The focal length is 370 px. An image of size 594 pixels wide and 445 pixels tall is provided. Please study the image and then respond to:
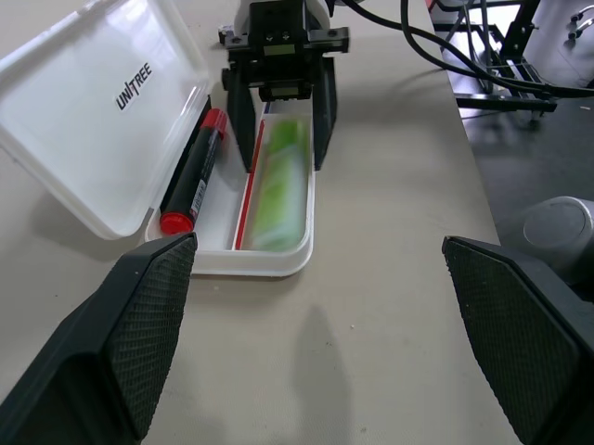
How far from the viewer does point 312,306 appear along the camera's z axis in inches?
6.57

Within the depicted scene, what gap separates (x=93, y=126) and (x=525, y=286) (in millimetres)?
180

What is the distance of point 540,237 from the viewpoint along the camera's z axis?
0.345 m

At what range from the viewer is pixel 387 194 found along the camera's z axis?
0.219 metres

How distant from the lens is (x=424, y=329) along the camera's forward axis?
0.157m

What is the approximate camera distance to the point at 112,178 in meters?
0.175

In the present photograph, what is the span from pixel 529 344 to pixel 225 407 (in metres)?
0.109

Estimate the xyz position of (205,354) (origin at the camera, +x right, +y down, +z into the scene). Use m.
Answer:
(-0.038, 0.054, 0.151)

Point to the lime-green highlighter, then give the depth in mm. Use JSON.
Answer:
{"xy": [283, 186], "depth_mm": 214}

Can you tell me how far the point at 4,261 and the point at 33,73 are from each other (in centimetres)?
10.1

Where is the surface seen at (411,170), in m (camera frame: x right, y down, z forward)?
(0.074, -0.035, 0.235)

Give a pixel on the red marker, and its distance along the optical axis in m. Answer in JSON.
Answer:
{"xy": [190, 176], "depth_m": 0.202}

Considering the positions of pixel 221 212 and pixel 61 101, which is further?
pixel 221 212

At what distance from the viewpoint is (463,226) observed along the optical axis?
0.200 meters

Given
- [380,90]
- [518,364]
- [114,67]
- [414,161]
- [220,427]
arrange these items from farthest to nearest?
[380,90], [414,161], [114,67], [220,427], [518,364]

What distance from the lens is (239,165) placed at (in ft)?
0.796

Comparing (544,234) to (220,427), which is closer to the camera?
(220,427)

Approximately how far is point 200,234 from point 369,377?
0.115 metres

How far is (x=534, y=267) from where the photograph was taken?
0.073 meters
